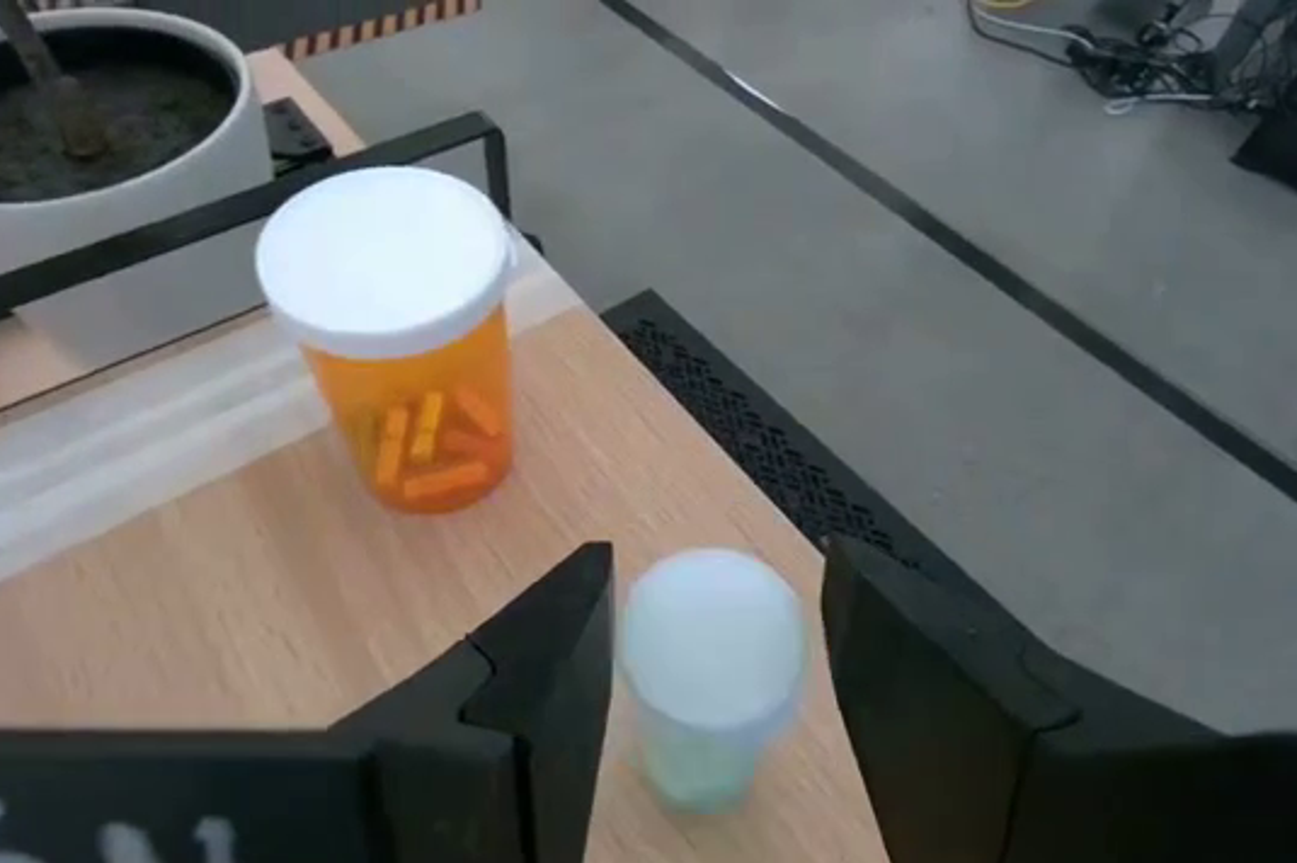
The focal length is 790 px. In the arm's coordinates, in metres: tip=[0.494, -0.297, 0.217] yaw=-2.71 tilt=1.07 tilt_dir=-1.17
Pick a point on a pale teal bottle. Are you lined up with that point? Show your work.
Pale teal bottle: pixel (709, 655)
Where the gripper would land if lowered vertically: (686, 735)
Offset right in the picture ≈ -0.003 m
Offset up in the picture ≈ -0.017 m, ignoring height (the point only appears above the landing spot because of the viewpoint)
Picture right, in the arm's axes = (cos(yaw), sin(yaw)) = (cos(-2.71), sin(-2.71)) = (-0.908, -0.418)
Picture up, in the arm's axes = (-sin(yaw), cos(yaw)) = (0.418, -0.908)
Move = offset right * picture right + offset up * picture up = -0.003 * (-0.908, -0.418) + (-0.017) * (0.418, -0.908) = (-0.004, 0.017) m
Goal = tip + move = (0.494, -0.297) + (-0.004, 0.017) = (0.490, -0.280) m
Length of the move = sqrt((-0.004)^2 + 0.017^2) = 0.017 m
Lined up (within 0.02 m)? 0.017 < 0.02, so yes
